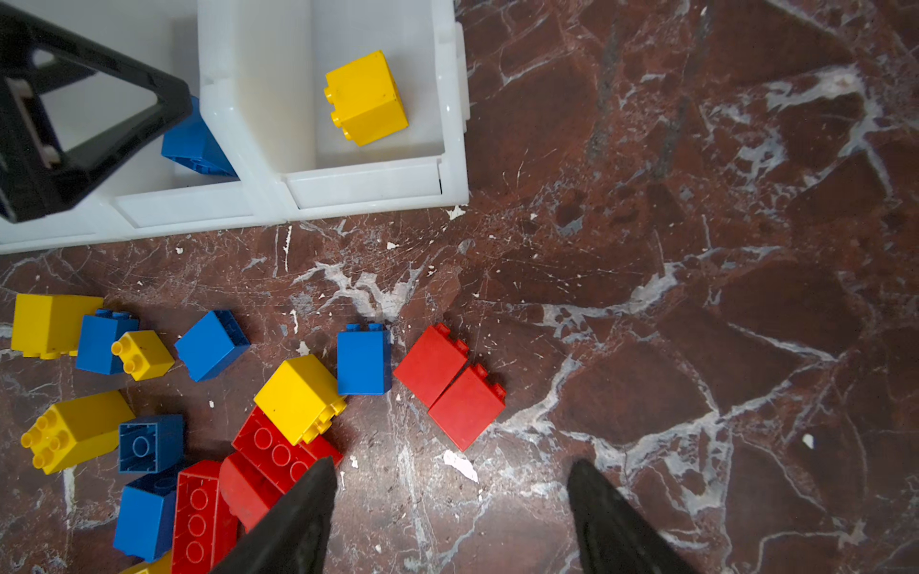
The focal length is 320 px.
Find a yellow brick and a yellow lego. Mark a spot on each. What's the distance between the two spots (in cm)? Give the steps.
Yellow brick: at (72, 435), depth ≈ 21.5 cm
Yellow lego: at (362, 92), depth ≈ 19.8 cm
Offset in the image plane ≈ 28.4 cm
Depth offset = 21.5 - 19.8 = 1.7 cm
Distance = √(offset in the image plane² + depth offset²) = √(28.4² + 1.7²) = 28.5 cm
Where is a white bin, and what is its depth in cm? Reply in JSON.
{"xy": [266, 46], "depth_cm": 18.5}
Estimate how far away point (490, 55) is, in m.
0.224
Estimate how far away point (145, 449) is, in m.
0.231
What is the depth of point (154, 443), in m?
0.228
